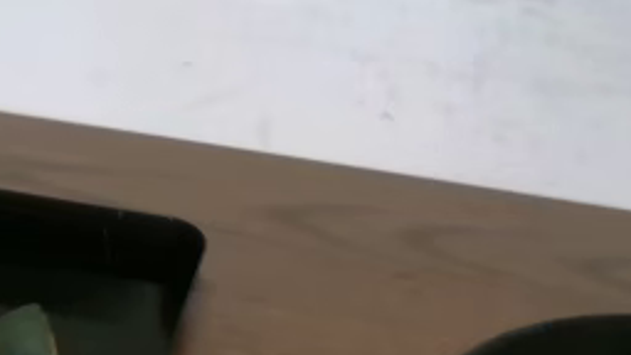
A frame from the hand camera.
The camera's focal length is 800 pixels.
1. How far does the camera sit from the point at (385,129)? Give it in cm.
61.6 centimeters
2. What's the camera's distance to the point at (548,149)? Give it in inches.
24.3 inches
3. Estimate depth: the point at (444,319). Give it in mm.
455 millimeters
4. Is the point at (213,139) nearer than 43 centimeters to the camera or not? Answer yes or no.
no
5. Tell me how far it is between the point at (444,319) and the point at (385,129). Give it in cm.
19.8 centimeters
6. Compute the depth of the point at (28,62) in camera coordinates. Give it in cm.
60.6 centimeters
